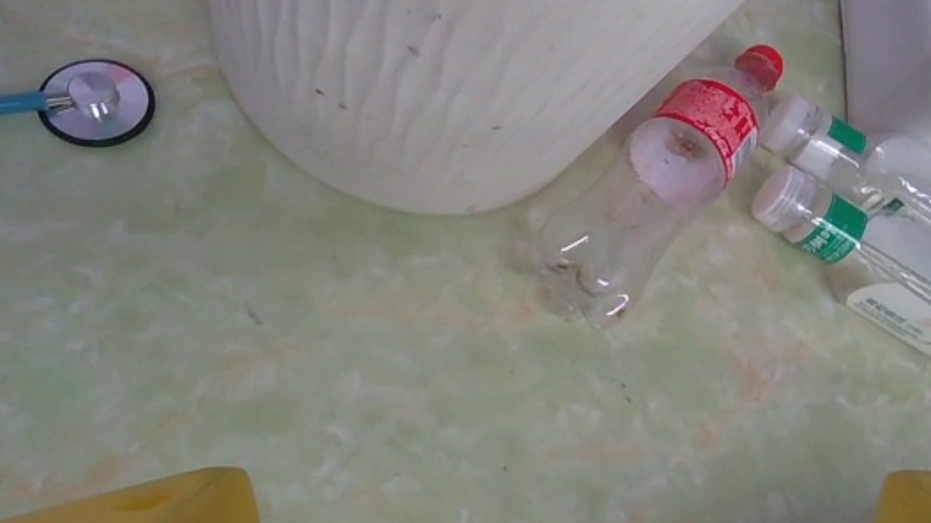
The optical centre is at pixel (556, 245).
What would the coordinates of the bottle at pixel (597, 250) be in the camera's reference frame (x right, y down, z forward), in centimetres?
(2.0, 0.2, 33.8)
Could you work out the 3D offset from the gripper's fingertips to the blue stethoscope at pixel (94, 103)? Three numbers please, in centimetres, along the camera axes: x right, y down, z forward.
(-20.9, -9.4, 21.4)
